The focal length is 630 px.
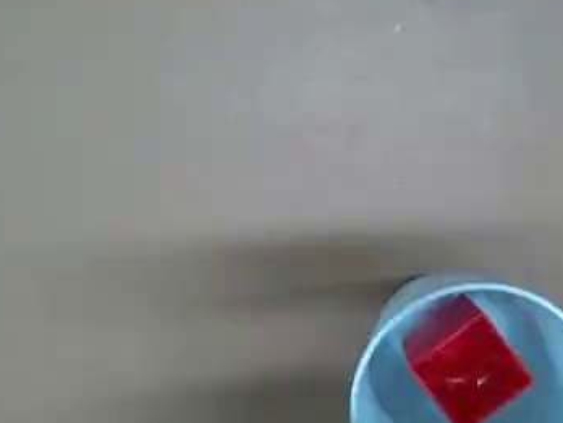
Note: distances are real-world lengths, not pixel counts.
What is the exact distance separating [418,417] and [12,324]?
0.173 meters

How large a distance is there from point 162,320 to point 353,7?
15.0 cm

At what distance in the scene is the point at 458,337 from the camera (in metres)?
0.202

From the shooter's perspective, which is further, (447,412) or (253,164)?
(253,164)

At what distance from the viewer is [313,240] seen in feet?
0.854

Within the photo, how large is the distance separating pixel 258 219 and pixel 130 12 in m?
0.096

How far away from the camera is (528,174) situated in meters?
0.248

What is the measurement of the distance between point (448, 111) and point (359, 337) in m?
0.101

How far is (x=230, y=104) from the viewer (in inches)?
10.26

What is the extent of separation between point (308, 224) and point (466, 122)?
7.7cm

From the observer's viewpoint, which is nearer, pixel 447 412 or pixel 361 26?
pixel 447 412

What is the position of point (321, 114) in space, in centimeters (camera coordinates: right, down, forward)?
(1.7, -3.9, 25.7)

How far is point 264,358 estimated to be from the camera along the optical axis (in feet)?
0.871

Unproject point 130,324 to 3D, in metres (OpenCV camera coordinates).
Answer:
(-0.062, 0.048, 0.271)

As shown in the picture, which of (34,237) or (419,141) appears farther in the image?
(34,237)

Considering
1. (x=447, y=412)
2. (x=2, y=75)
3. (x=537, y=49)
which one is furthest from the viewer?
(x=2, y=75)

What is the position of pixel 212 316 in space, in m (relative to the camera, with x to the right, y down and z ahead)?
(-0.028, 0.044, 0.267)

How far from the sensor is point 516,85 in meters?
0.247

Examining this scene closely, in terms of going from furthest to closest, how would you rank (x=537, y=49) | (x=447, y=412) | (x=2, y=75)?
1. (x=2, y=75)
2. (x=537, y=49)
3. (x=447, y=412)

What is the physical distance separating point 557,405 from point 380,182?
0.110m

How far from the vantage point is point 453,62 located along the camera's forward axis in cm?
24.9

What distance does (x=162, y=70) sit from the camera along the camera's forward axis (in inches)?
10.36

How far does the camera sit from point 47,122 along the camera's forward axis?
0.885 ft
